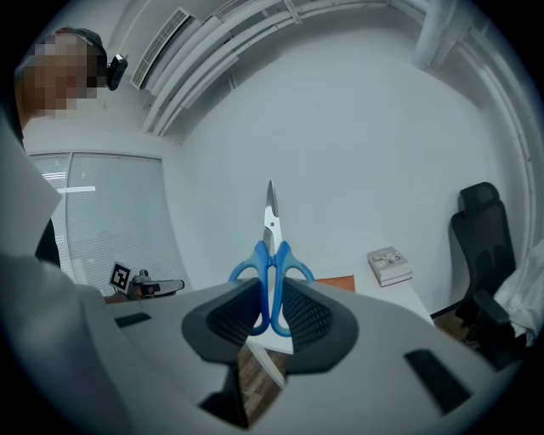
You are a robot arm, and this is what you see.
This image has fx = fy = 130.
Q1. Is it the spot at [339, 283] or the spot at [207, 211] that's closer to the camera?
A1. Should be the spot at [339, 283].

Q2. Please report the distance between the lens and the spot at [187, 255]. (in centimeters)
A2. Roughly 121.7 cm from the viewpoint.

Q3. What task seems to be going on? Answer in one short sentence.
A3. A gripper is holding up a pair of scissors with blue handles.

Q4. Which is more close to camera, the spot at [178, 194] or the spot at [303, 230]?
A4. Closer: the spot at [303, 230]

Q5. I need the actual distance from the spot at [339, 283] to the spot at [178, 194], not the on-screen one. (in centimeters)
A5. Estimated: 172.1 cm.

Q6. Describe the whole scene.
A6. A fisheye view shows a gripper with dark fingertips holding blue-handled scissors in a white-walled room. A person wearing a cap is at the upper left, with window blinds and another device bearing a square black-and-white marker below. On the right are a white surface with a boxy, light-coloured item on it and a black office chair with white fabric draped over it.

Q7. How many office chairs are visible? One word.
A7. One

